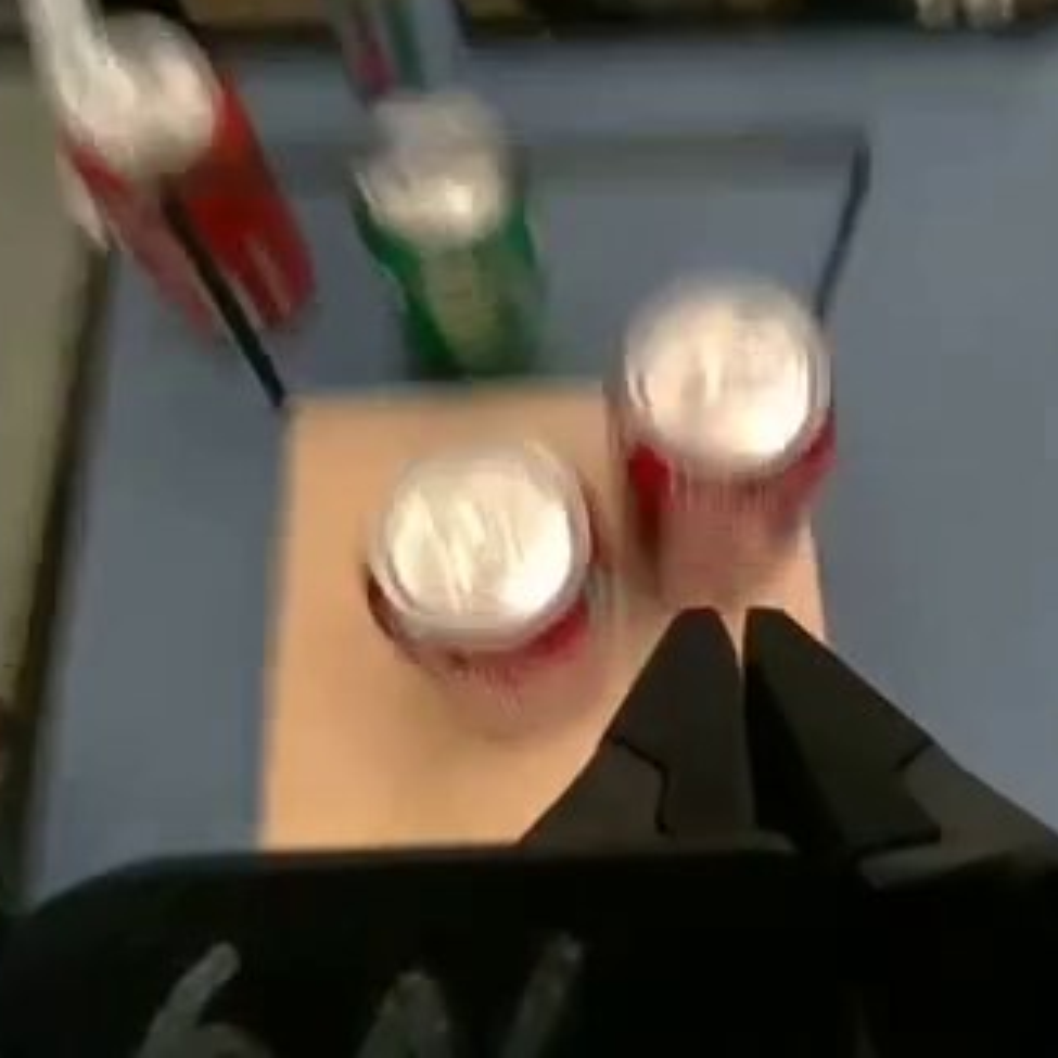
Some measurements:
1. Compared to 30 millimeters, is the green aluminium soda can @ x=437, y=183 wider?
yes
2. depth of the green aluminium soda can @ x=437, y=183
35.6 centimeters
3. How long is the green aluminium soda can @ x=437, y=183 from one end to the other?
9.6 centimeters
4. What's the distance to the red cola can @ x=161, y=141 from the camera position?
36.2 centimeters
